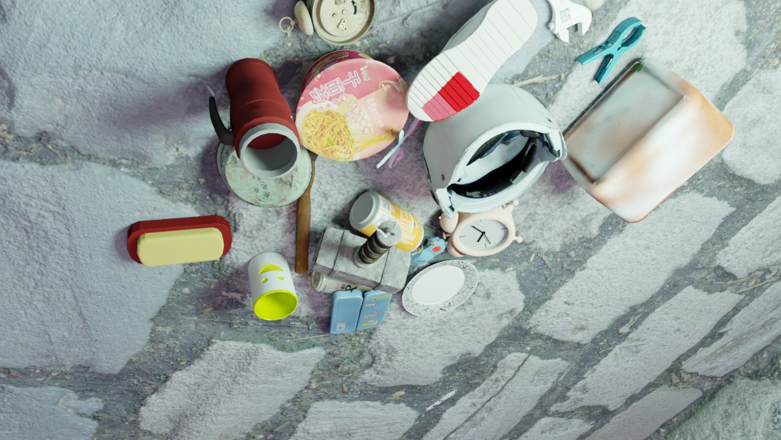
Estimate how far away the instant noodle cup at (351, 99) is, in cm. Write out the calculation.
Edges: (295, 109), (408, 110)
Real span across the view ≈ 17.6 cm
Span in pixels = √((408 − 295)² + (110 − 109)²) = 113 px
Focal length ≈ 560 px
Distance = focal length × real span / span in pixels = 560 × 17.6 / 113 = 87.2 cm
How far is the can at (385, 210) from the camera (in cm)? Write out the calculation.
Edges: (353, 203), (421, 244)
Real span across the view ≈ 15.2 cm
Span in pixels = √((421 − 353)² + (244 − 203)²) = 79 px
Distance = focal length × real span / span in pixels = 560 × 15.2 / 79 = 107.7 cm
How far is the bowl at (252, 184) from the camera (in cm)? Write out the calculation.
Edges: (217, 168), (311, 173)
Real span across the view ≈ 15.1 cm
Span in pixels = √((311 − 217)² + (173 − 168)²) = 94 px
Distance = focal length × real span / span in pixels = 560 × 15.1 / 94 = 90.0 cm
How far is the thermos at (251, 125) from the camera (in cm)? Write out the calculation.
Edges: (233, 64), (282, 175)
Real span across the view ≈ 16.8 cm
Span in pixels = √((282 − 233)² + (175 − 64)²) = 121 px
Distance = focal length × real span / span in pixels = 560 × 16.8 / 121 = 77.8 cm
